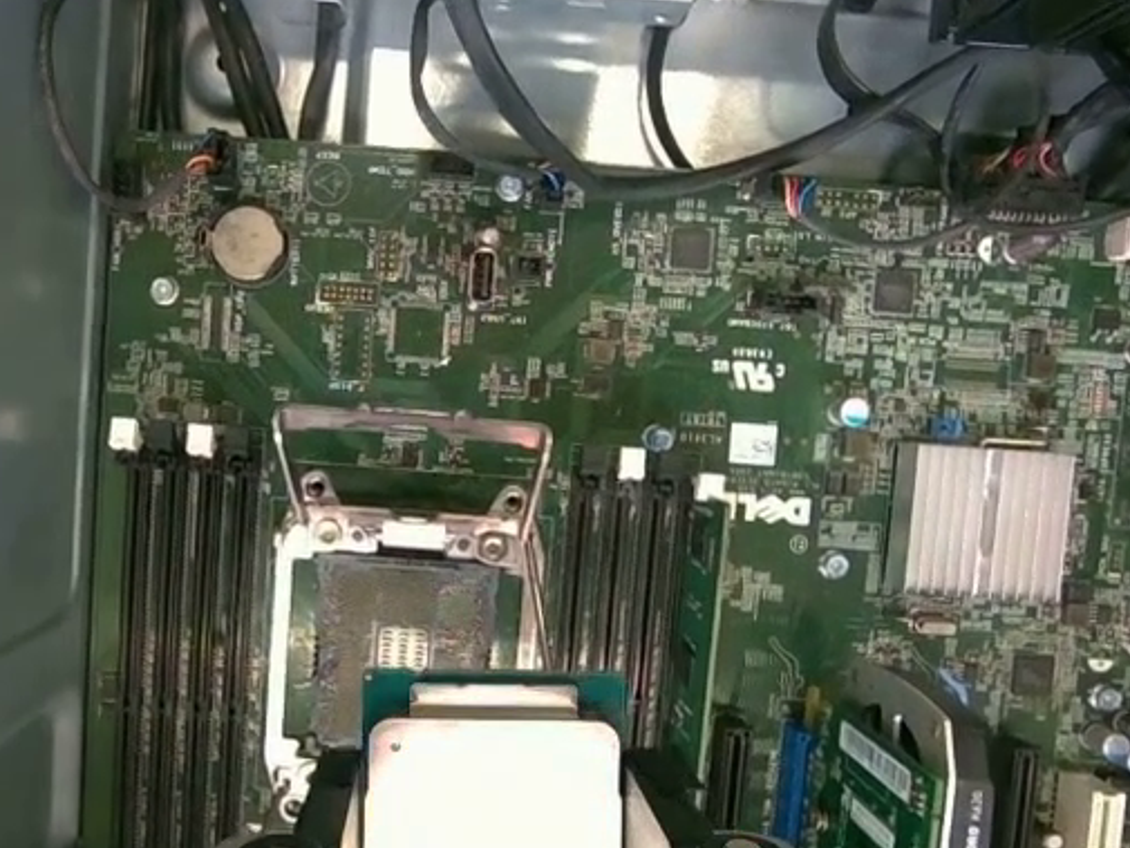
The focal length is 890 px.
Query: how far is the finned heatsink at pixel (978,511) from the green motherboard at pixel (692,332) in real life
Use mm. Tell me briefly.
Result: That's roughly 93mm.
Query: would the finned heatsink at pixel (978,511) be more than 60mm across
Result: nope
